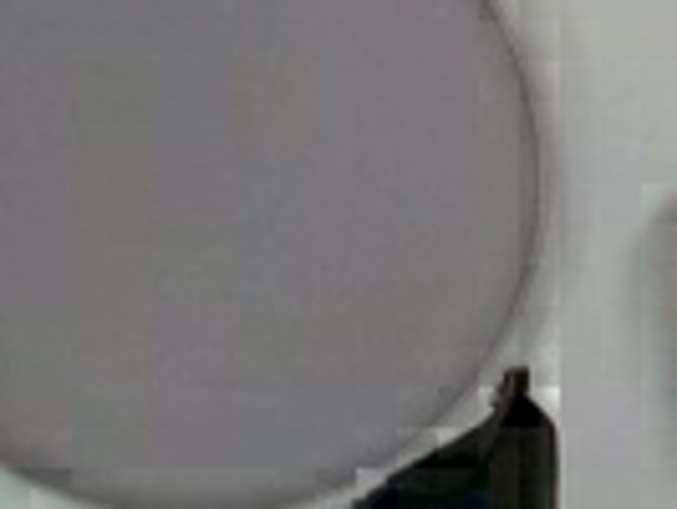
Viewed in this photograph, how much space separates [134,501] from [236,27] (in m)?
0.150

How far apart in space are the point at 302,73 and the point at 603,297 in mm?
120

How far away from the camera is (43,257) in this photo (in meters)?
0.512

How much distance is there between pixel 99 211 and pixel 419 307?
0.104 m

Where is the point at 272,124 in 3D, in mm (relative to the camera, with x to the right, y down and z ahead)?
(-21, -41, 504)

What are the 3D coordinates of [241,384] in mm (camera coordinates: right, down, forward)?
(-29, 40, 507)

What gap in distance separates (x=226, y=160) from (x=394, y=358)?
8.2 cm

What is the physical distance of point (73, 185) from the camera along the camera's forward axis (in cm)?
51.0

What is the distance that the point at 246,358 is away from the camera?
50.7 centimetres

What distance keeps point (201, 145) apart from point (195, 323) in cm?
5.6

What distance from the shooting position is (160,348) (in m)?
0.510

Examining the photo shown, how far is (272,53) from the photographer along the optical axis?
19.77 inches

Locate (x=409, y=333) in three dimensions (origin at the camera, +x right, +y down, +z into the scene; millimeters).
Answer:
(22, 25, 499)

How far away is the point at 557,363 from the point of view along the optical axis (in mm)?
509

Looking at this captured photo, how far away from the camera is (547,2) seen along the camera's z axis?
50.8 centimetres

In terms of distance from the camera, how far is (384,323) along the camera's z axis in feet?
1.641

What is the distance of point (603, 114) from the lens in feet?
1.660
